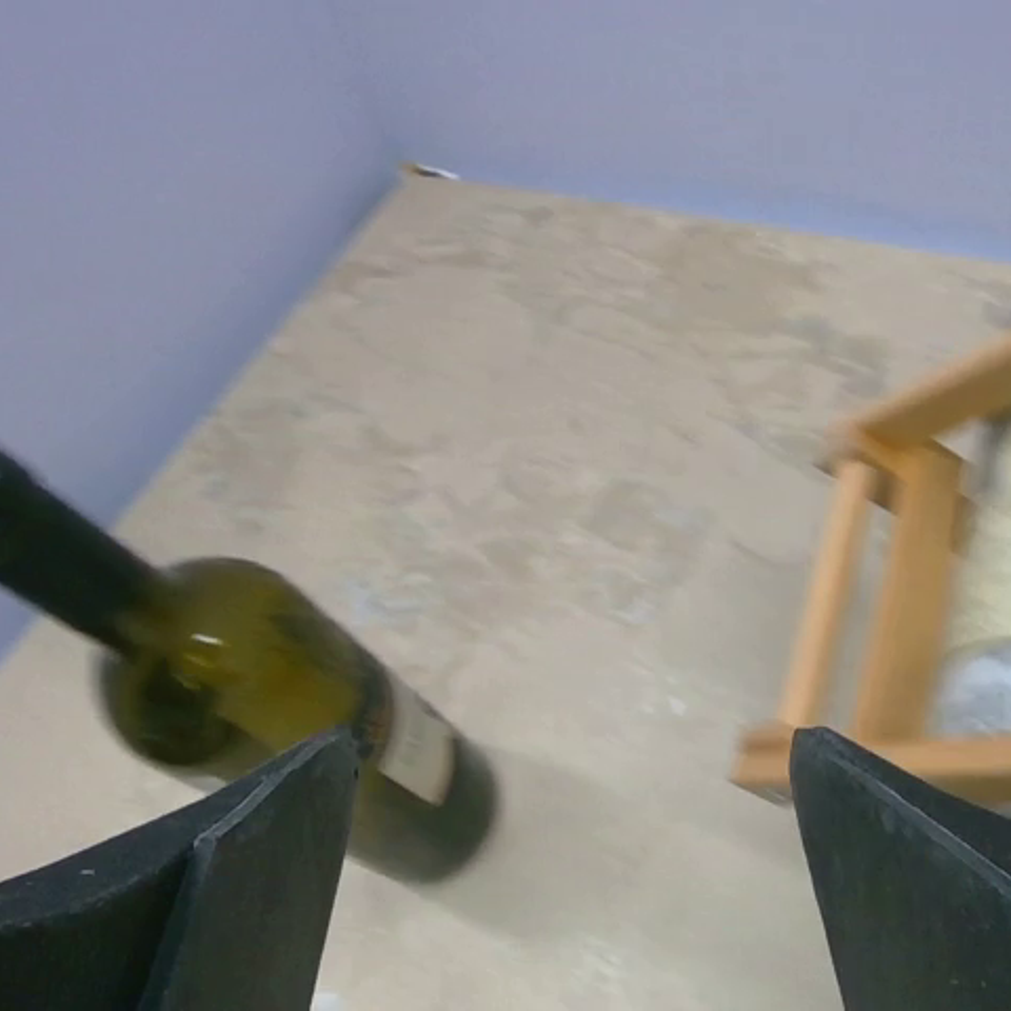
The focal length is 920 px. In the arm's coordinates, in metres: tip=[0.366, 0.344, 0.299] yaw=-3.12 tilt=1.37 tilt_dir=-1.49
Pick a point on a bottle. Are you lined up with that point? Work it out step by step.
Bottle: at (426, 797)
Spot straight below the gripper: (772, 1001)
Gap right in the picture ≈ -0.122 m
Gap up in the picture ≈ 0.072 m
Picture right, in the arm's axes = (cos(yaw), sin(yaw)) = (cos(-3.12), sin(-3.12)) = (-1.000, -0.022)
Picture up, in the arm's axes = (-sin(yaw), cos(yaw)) = (0.022, -1.000)
Move = gap right · picture right + gap up · picture up = -0.122 · (-1.000, -0.022) + 0.072 · (0.022, -1.000) = (0.124, -0.069) m
Goal = tip + move = (0.366, 0.344) + (0.124, -0.069) = (0.490, 0.275) m
Length of the move = √(0.124² + (-0.069)²) = 0.142 m
Lined up (within 0.02 m)? 0.142 ≥ 0.02, so no
